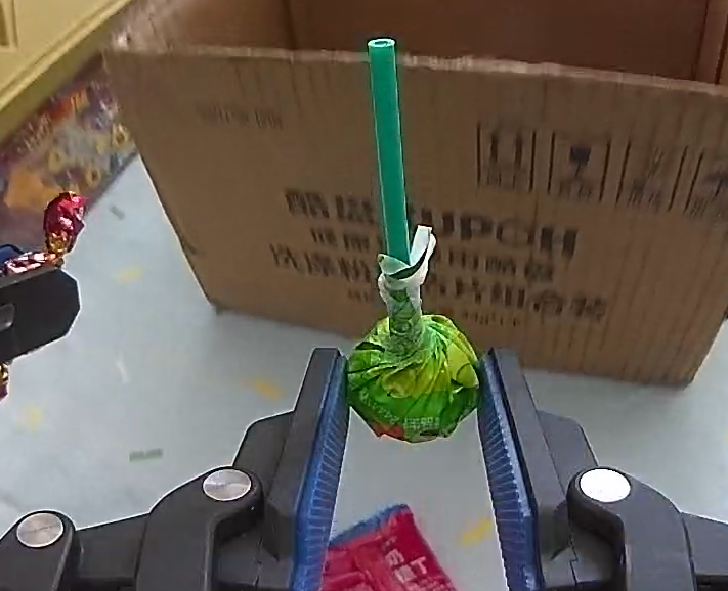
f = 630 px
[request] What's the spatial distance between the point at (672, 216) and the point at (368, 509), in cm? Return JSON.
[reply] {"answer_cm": 15.5}
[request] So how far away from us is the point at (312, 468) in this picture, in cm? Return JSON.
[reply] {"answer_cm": 8.5}
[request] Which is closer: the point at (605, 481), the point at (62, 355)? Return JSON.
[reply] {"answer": "point at (605, 481)"}
